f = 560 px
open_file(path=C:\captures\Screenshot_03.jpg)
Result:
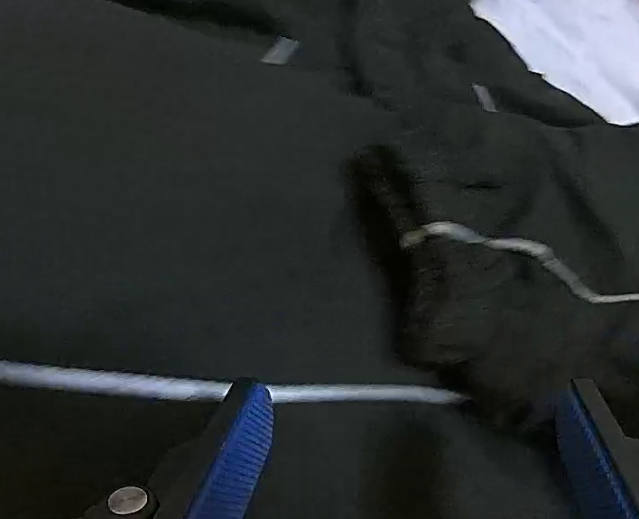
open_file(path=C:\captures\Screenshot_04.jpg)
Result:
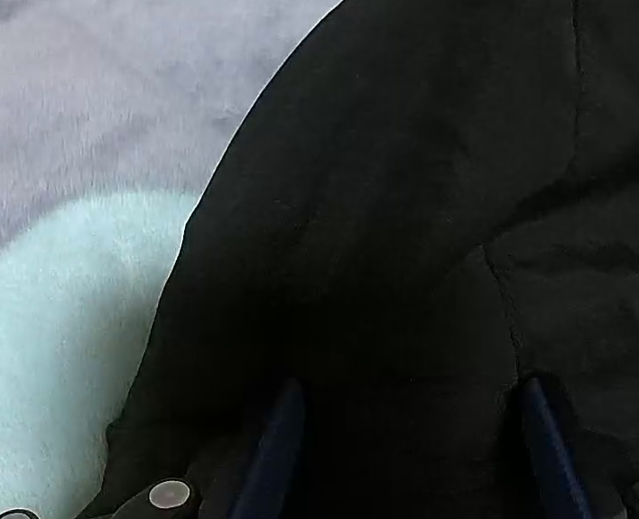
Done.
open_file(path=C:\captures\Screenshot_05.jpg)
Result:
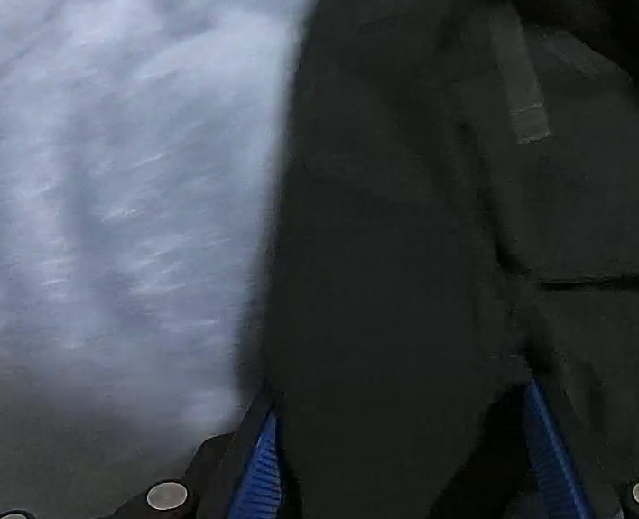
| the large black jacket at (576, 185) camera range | 18.1 cm. |
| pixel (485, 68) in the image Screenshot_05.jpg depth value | 19.5 cm. |
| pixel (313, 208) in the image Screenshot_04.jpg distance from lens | 11.1 cm. |
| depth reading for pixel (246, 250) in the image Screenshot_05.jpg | 13.9 cm. |
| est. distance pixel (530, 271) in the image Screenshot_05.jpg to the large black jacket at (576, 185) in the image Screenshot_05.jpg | 4.7 cm. |
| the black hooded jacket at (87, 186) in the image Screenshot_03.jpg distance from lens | 16.6 cm. |
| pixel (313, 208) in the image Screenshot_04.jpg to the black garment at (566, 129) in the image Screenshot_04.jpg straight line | 6.0 cm. |
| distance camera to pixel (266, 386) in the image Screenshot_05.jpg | 11.3 cm. |
